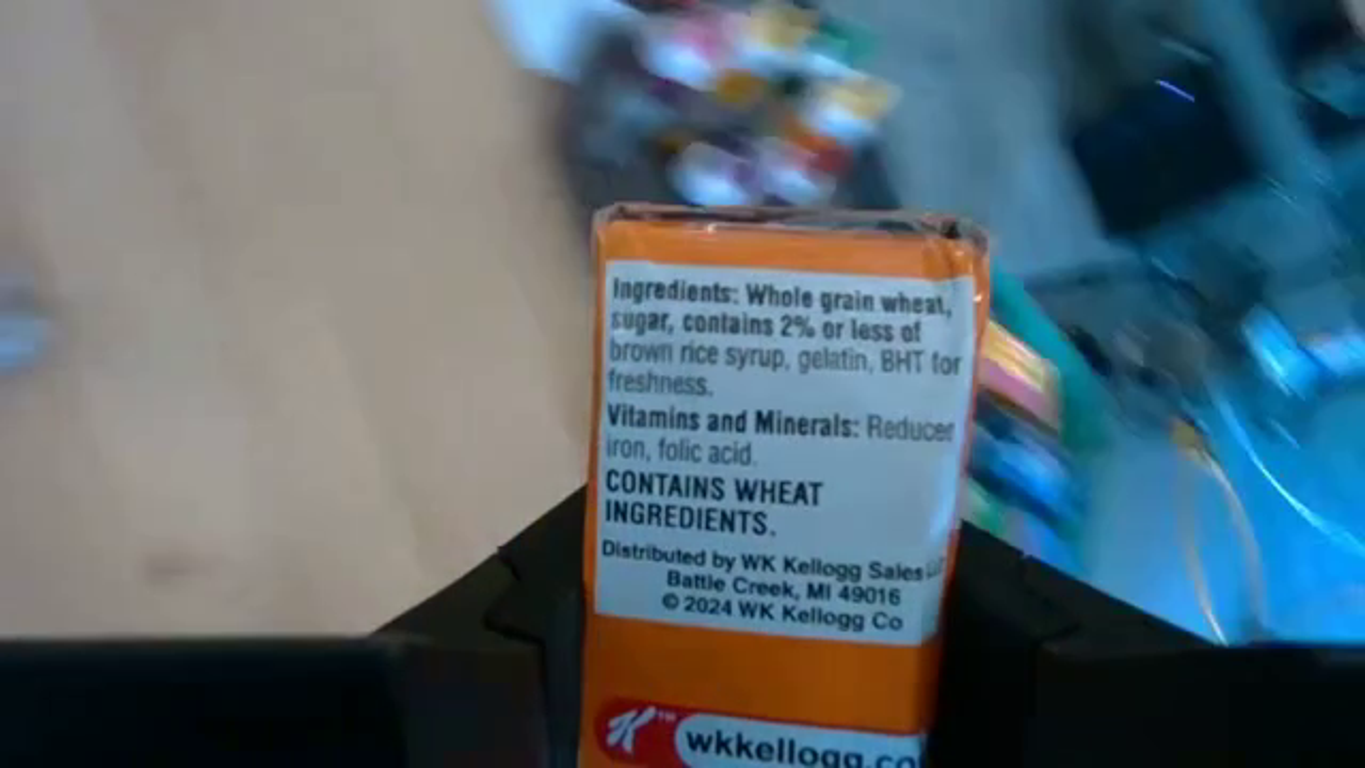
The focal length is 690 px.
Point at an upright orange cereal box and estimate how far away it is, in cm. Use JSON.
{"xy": [773, 483], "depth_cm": 6.7}
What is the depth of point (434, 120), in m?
0.377
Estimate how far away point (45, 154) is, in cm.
28.4
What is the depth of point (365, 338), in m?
0.330
